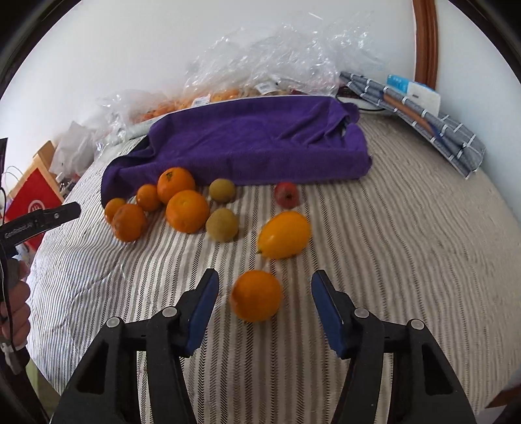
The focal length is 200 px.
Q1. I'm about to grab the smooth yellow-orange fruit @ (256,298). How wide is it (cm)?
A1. The smooth yellow-orange fruit @ (256,298) is approximately 3.0 cm in width.

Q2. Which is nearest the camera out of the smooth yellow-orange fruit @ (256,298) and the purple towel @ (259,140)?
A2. Of the smooth yellow-orange fruit @ (256,298) and the purple towel @ (259,140), nearest the camera position is the smooth yellow-orange fruit.

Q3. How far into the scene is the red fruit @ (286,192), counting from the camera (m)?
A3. Measured from the camera, the red fruit @ (286,192) is 0.173 m away.

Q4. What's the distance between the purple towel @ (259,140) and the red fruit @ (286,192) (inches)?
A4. Measured point to point, the purple towel @ (259,140) and the red fruit @ (286,192) are 5.0 in apart.

